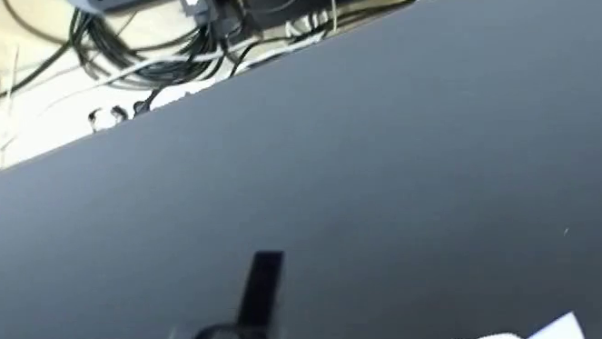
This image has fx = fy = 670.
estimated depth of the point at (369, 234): 537 millimeters
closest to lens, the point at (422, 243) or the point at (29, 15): The point at (422, 243)
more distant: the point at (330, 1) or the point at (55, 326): The point at (330, 1)
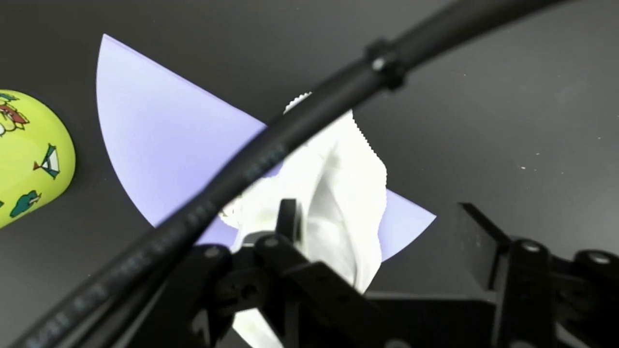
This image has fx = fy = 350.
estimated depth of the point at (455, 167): 255 millimeters
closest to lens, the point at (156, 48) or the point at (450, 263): The point at (156, 48)
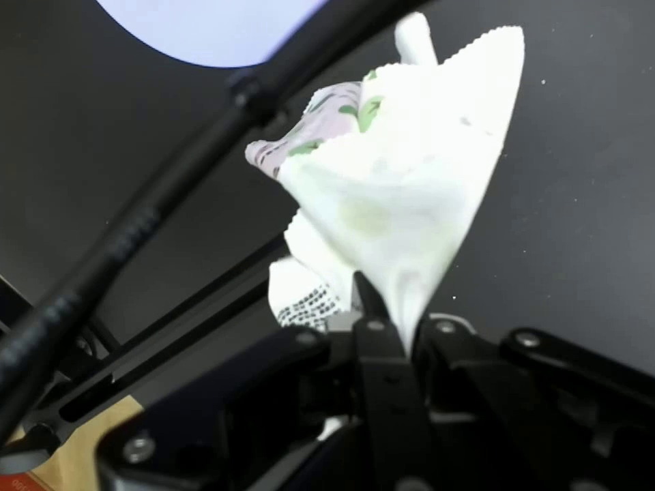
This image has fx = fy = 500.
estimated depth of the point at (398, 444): 79 millimeters
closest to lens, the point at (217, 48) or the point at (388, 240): The point at (388, 240)
